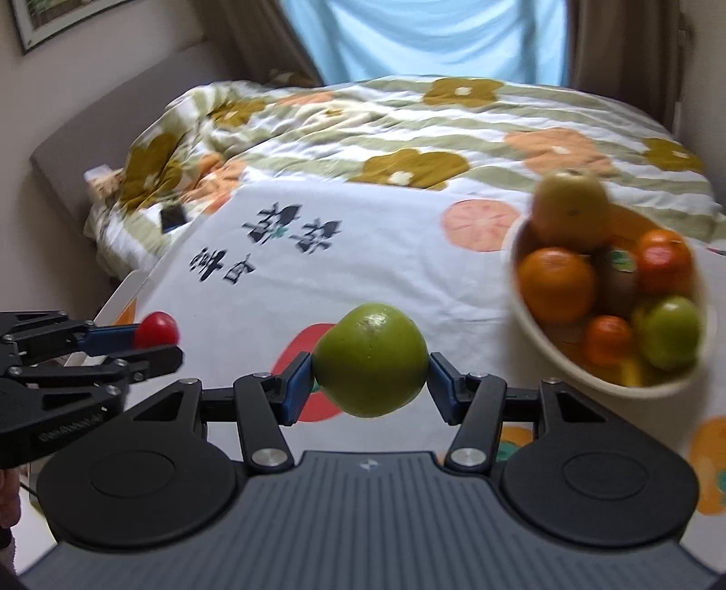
Prompt: Using depth, how far is the green apple at (370,363) from the tomato at (157,329)?
Response: 13.4 centimeters

Prompt: Judging by the image, how wide do you think the green apple is?
Response: 4.5 centimeters

Prompt: I'm trying to figure out if the green apple or the tomato is closer to the camera. Which?
Response: The green apple

